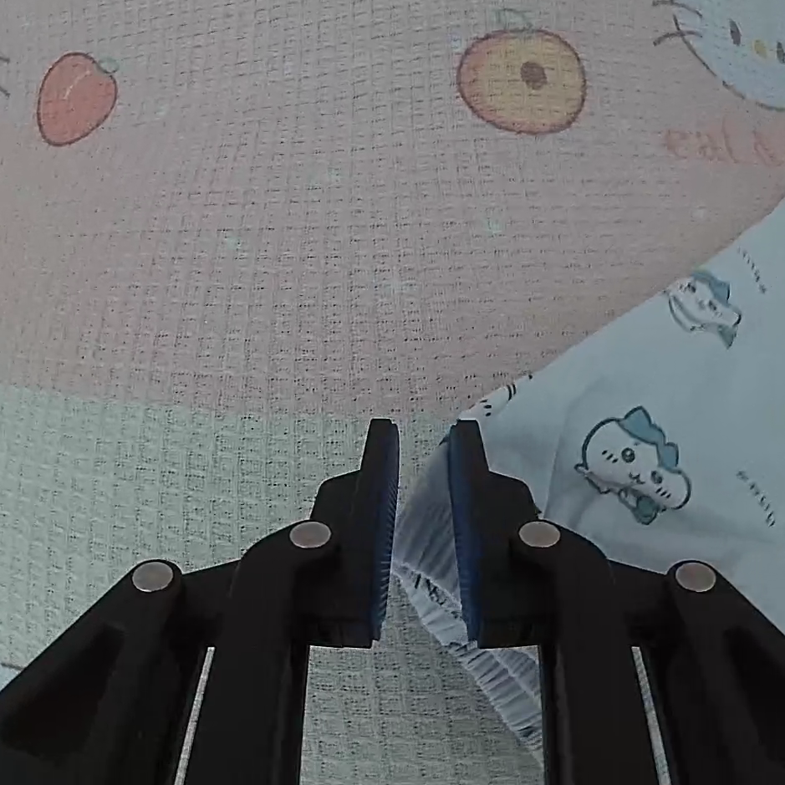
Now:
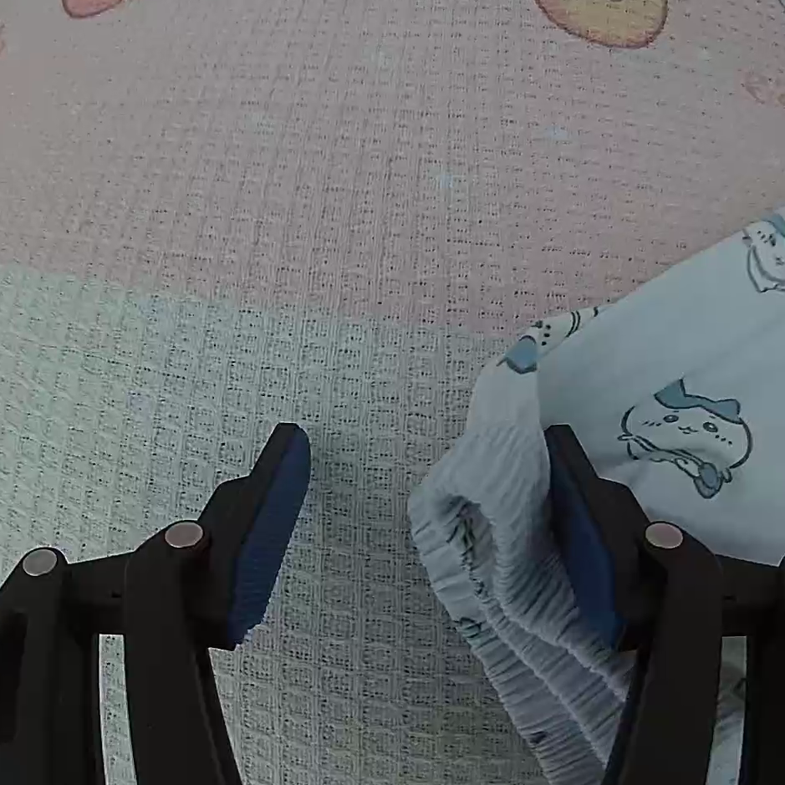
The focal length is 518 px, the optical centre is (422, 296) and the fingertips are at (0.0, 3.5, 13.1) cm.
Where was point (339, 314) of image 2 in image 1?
[323, 413]
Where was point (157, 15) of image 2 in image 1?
[129, 143]
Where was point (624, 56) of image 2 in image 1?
[549, 141]
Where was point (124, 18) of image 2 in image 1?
[99, 146]
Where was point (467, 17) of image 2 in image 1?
[405, 127]
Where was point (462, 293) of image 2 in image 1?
[421, 384]
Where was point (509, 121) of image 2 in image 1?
[449, 223]
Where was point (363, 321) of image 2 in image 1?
[343, 417]
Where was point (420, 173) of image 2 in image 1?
[376, 282]
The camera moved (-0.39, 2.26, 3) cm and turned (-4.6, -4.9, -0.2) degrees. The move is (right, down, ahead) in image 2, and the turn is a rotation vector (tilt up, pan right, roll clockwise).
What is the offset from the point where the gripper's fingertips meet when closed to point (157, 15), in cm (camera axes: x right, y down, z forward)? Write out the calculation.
Match in image 1: (129, 143)
Lens distortion: too large to triangulate
Depth ≈ 19.5 cm
Right of the camera ≈ -12.6 cm
Down from the camera ≈ -13.3 cm
From the fingertips = (right, down, depth) - fingertips = (-12.6, -13.3, 19.5) - (0.0, 3.5, 13.1) = (-12.6, -16.8, 6.4) cm
Is that point where the fingertips would close? no
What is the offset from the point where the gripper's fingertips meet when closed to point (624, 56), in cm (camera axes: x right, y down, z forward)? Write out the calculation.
Match in image 1: (549, 141)
Lens distortion: too large to triangulate
Depth ≈ 19.3 cm
Right of the camera ≈ 8.7 cm
Down from the camera ≈ -10.3 cm
From the fingertips = (right, down, depth) - fingertips = (8.7, -10.3, 19.3) - (0.0, 3.5, 13.1) = (8.7, -13.8, 6.2) cm
Is that point where the fingertips would close? no
